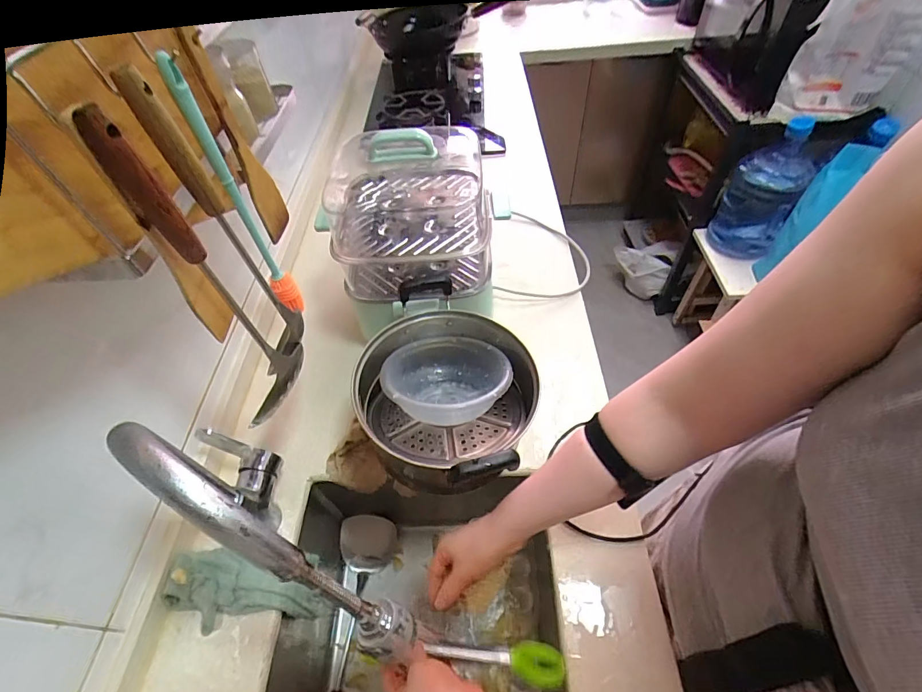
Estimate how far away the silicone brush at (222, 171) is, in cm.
46.3
